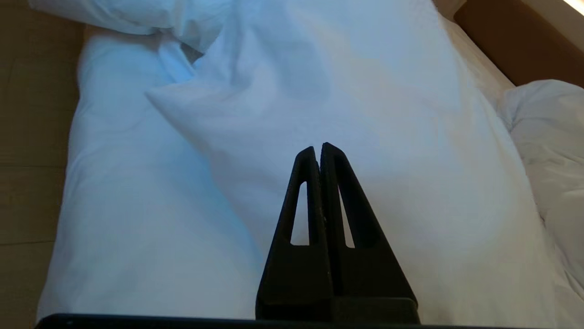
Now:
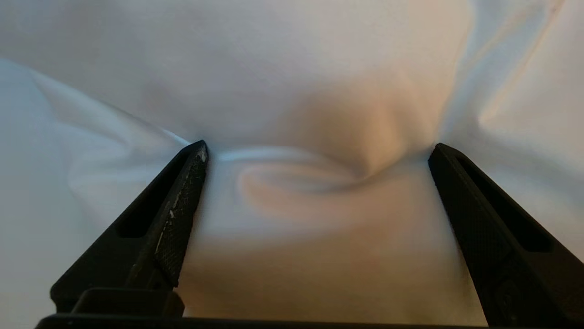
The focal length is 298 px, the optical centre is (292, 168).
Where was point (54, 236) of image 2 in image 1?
[249, 264]
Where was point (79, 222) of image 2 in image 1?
[257, 257]
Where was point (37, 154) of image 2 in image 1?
[234, 225]
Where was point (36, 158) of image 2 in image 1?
[234, 227]
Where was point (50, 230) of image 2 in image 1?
[248, 262]
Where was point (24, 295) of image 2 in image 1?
[246, 293]
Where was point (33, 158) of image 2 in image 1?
[233, 227]
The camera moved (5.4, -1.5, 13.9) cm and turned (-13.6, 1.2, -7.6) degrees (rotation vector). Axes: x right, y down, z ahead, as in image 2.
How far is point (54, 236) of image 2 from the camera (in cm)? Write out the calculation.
In image 1: (249, 264)
Lens distortion: small
Corrected for the turn = (249, 264) rotated by (13.6, -1.2, 7.6) degrees = (237, 184)
Disparity in x = 237 − 54 = 183 px
Pixels from centre = 237 − 292 = -55 px
Depth = (focal length × move right − pixels from centre × move ahead) / disparity = (298 × 5.4 − (-55) × 13.9) / 183 = (1609.2 − (-764.5)) / 183 = 2373.7 / 183 = 13.0 cm
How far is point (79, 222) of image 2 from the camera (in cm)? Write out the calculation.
In image 1: (257, 257)
Lens distortion: small
Corrected for the turn = (257, 257) rotated by (13.6, -1.2, 7.6) degrees = (246, 179)
Disparity in x = 246 − 79 = 167 px
Pixels from centre = 246 − 292 = -46 px
Depth = (focal length × move right − pixels from centre × move ahead) / disparity = (298 × 5.4 − (-46) × 13.9) / 167 = (1609.2 − (-639.4)) / 167 = 2248.6 / 167 = 13.5 cm
